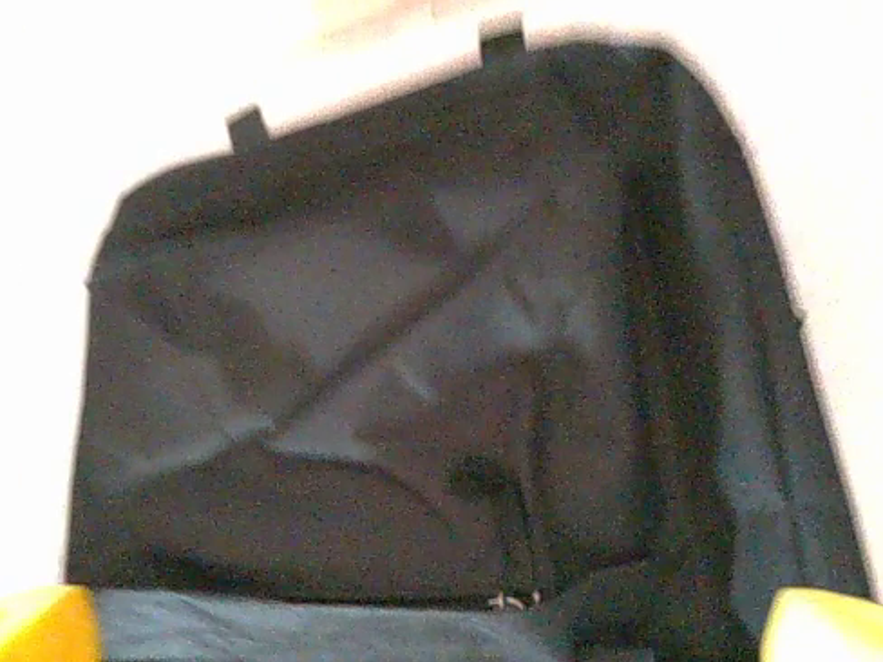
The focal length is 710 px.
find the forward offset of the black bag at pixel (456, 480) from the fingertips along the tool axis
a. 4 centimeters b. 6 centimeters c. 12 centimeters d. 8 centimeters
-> c
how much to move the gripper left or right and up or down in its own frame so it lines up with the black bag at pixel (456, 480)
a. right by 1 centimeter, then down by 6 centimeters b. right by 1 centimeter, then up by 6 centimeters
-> a
